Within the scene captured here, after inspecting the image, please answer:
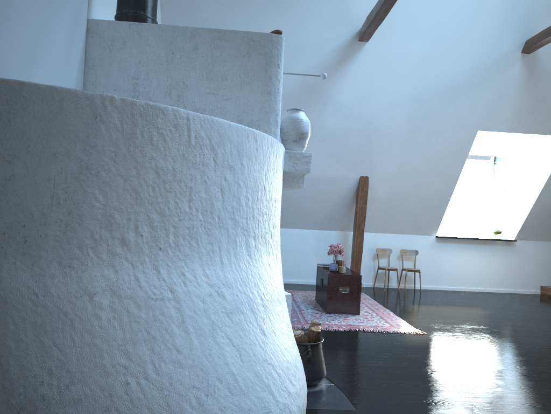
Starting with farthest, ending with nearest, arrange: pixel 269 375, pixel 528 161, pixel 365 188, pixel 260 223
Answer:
pixel 528 161 > pixel 365 188 > pixel 260 223 > pixel 269 375

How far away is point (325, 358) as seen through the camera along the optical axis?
159 inches

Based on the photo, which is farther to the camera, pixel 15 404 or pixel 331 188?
pixel 331 188

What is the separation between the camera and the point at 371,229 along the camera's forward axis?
8354 mm

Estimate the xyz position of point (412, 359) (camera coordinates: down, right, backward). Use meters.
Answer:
(1.32, 1.19, -4.14)

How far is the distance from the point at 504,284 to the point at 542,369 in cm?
488

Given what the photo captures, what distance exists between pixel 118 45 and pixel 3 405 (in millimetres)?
2131

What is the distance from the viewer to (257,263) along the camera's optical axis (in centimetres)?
227

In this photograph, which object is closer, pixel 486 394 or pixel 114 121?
pixel 114 121

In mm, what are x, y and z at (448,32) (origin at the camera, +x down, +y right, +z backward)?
(-2246, 2232, -6156)

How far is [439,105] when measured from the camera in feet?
22.4

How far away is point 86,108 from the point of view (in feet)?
5.46

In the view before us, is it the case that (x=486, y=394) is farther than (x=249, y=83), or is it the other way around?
(x=486, y=394)

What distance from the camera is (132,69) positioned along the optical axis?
2875 mm

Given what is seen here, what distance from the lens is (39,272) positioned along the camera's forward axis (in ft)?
5.18

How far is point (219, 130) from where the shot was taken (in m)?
2.02

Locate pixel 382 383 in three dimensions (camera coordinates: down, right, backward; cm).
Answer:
(129, 79, -350)

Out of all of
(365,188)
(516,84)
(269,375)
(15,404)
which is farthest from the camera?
(365,188)

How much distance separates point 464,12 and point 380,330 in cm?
406

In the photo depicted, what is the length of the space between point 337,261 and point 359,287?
0.50 meters

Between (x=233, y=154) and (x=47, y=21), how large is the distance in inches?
45.3

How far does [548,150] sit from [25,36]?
25.8ft

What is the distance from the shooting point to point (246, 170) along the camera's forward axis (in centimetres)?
221
